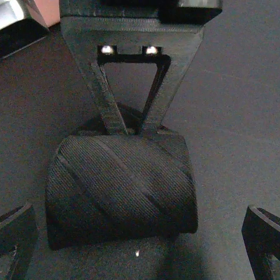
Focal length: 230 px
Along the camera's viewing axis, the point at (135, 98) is 0.192 m out.
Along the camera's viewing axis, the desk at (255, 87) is 0.203 m out.
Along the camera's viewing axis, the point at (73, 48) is 0.105 m out.
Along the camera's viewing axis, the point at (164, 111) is 0.127 m out.
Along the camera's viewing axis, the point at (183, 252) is 0.117 m out.
